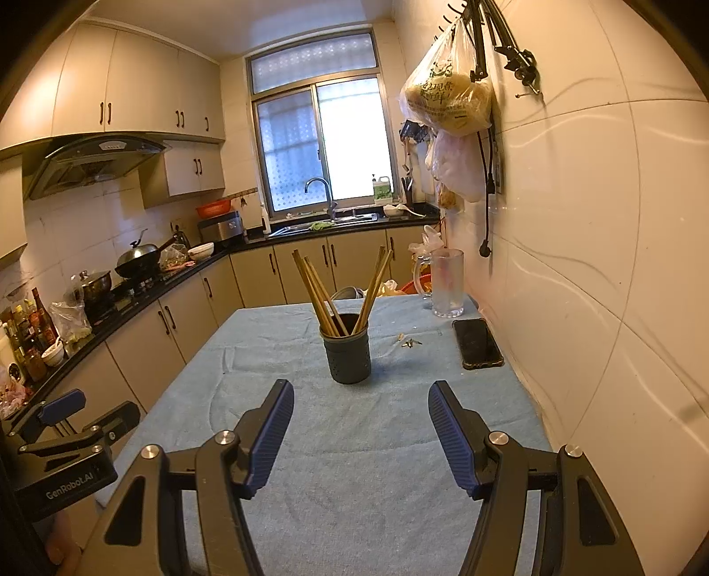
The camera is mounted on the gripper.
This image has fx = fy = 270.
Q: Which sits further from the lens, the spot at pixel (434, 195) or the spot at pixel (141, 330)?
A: spot at pixel (434, 195)
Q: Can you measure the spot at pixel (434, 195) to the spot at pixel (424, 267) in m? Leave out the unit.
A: 0.555
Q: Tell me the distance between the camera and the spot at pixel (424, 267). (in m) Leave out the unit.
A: 1.408
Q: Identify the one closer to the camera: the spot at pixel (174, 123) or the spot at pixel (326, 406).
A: spot at pixel (326, 406)
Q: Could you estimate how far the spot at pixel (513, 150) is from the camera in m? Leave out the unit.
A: 0.484
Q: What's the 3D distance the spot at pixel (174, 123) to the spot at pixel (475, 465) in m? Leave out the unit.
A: 2.122
